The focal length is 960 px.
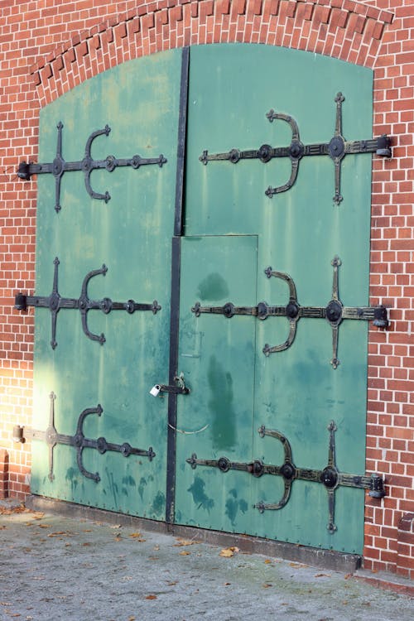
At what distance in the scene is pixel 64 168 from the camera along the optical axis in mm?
8195

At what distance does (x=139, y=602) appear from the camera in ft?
19.2

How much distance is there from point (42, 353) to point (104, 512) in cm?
148

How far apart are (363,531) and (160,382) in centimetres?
199

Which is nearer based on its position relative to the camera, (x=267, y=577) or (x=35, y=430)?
(x=267, y=577)

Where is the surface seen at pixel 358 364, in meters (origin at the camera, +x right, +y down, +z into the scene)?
(1.03, 0.37, 6.50)

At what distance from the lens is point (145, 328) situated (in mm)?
7633

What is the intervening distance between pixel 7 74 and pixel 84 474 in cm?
363

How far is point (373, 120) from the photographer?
21.3ft

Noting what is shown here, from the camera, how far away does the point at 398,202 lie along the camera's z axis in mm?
6371

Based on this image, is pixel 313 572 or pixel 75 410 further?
pixel 75 410

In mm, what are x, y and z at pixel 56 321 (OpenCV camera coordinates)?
(-1288, 96, 8227)

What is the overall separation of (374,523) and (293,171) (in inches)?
98.5

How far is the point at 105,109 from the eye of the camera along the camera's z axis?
7.96 meters

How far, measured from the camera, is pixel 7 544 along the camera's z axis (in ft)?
23.7

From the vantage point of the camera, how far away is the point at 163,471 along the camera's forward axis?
24.6 ft

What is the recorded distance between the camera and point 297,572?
652cm

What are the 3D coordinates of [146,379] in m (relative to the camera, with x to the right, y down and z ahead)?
(-0.48, 0.55, 7.61)

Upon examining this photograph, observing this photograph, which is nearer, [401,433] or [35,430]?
[401,433]

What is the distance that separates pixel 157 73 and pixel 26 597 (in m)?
4.09

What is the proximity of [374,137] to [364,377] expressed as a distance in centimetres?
162
